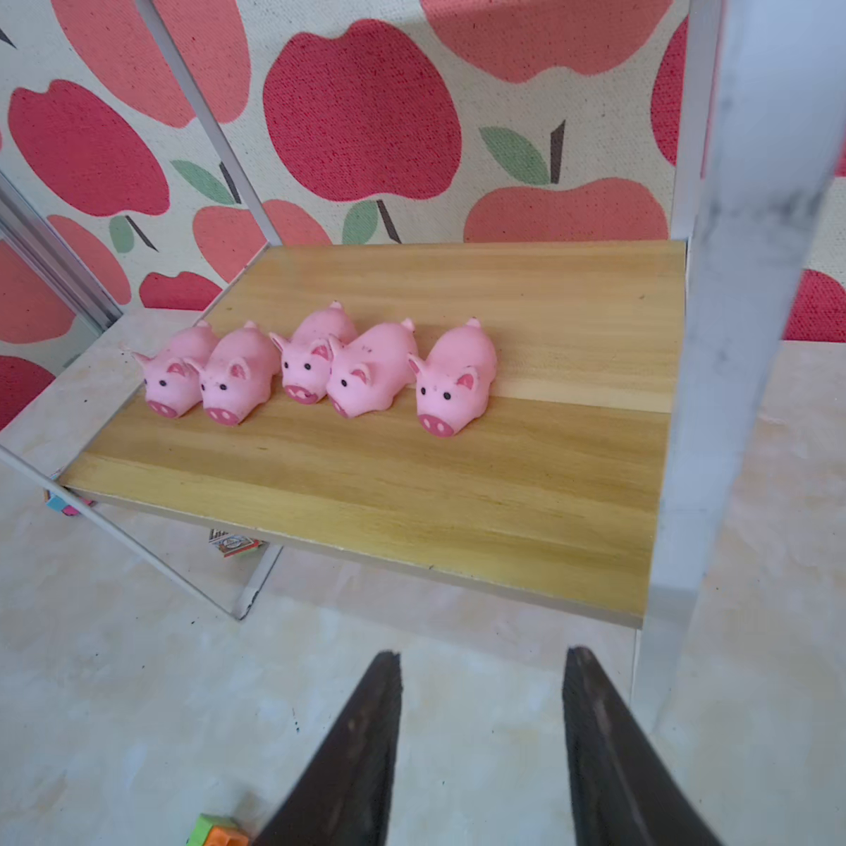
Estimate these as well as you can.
Question: Please tell me the depth of the pink pig @ column 457, row 374 as seen from the camera.
(A) 19.1 centimetres
(B) 13.1 centimetres
Answer: A

Question: Width of the pink pig @ column 457, row 374 please.
(A) 18.3 centimetres
(B) 8.4 centimetres
(C) 3.8 centimetres
(D) 39.9 centimetres
Answer: C

